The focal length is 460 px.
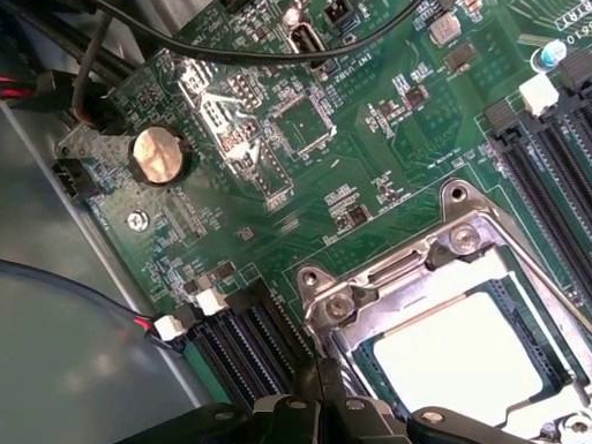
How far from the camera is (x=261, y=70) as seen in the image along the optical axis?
154 mm

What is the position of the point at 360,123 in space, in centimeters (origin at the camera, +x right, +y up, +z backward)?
(2.1, 3.1, -14.9)

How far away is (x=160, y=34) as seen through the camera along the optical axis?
0.13 meters

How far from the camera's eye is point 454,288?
14.3 cm

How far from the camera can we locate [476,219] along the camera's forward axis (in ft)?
0.46

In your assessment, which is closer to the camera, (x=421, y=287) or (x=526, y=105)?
(x=526, y=105)

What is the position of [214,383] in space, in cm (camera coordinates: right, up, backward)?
(-3.3, -6.5, -17.7)

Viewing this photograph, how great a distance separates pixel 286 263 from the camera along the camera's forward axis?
6.41 inches

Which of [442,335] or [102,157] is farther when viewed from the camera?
[102,157]

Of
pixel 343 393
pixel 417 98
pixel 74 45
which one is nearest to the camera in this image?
pixel 343 393

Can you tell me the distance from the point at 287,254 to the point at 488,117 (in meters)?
0.08

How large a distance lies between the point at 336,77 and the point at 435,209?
0.05 metres

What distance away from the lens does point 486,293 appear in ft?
0.46

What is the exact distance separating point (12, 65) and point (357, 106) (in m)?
0.14

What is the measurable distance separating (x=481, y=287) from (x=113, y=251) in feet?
0.45

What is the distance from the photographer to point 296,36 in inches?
5.47

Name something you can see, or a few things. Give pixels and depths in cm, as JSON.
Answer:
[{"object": "metal-framed socket", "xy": [456, 245], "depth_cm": 14.2}, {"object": "cpu", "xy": [458, 351], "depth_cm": 14.5}, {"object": "motherboard", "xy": [292, 115], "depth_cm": 15.4}]

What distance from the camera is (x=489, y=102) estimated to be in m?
0.14
